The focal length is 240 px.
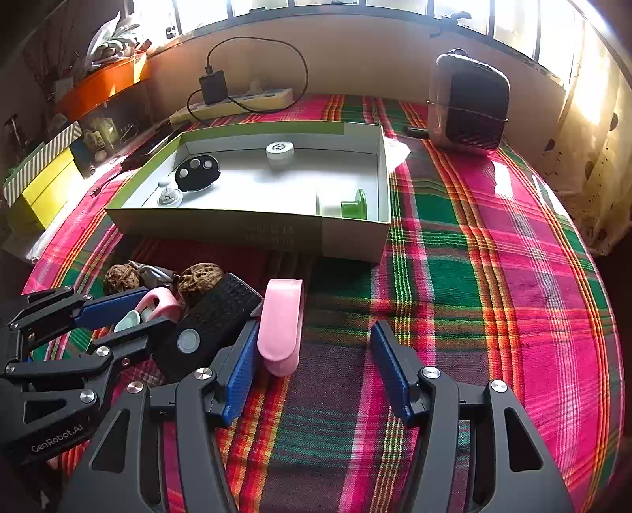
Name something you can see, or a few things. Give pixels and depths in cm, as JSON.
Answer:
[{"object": "pink clip", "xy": [281, 328], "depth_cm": 10.5}, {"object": "small heater", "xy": [468, 107], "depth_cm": 19.6}, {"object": "power strip", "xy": [266, 101], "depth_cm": 34.9}]

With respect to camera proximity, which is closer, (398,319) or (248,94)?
(398,319)

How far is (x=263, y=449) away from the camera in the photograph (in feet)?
0.293

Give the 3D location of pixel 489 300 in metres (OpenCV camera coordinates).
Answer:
(0.116, 0.024, 0.130)

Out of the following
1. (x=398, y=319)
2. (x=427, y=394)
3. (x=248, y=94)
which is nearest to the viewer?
(x=427, y=394)

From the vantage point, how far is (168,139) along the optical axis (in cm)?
31.3

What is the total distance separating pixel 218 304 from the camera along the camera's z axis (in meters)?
0.115

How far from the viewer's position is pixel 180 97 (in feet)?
1.427

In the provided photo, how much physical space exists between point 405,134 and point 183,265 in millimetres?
311

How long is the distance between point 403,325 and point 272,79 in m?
0.537

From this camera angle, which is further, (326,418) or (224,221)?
(224,221)

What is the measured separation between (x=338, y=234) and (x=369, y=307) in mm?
45

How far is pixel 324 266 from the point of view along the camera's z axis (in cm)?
15.2

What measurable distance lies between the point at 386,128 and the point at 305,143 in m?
0.142

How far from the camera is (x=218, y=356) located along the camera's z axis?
0.277ft

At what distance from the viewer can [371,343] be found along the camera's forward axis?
0.384 ft

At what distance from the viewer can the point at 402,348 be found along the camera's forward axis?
91 mm

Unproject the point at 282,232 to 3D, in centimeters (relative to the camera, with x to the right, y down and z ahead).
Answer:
(-1.9, -1.9, 14.4)
